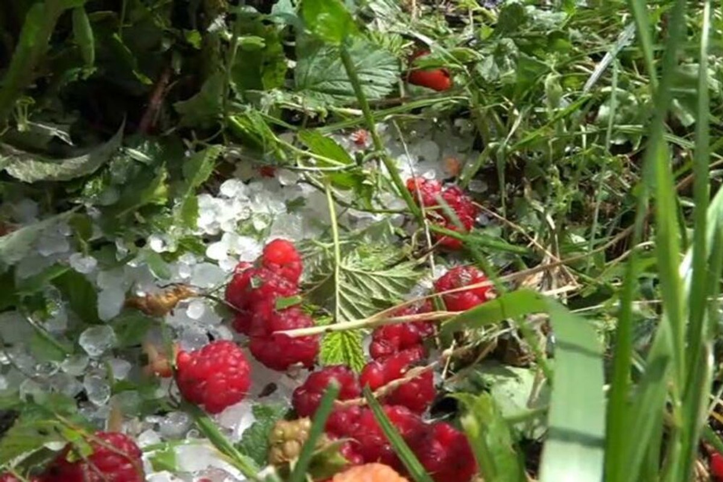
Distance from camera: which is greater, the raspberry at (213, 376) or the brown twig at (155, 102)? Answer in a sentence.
Seen from the camera, of the raspberry at (213, 376) and the brown twig at (155, 102) the further one is the brown twig.
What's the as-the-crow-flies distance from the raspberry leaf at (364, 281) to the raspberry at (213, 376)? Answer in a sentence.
From the raspberry leaf at (364, 281) to the raspberry at (213, 376) it is 6.8cm.
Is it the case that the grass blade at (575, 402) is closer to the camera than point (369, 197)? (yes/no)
yes
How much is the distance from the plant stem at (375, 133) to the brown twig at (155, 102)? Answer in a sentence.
The real-world distance between the plant stem at (375, 133) and the brown twig at (155, 102) is approximately 7.4cm.
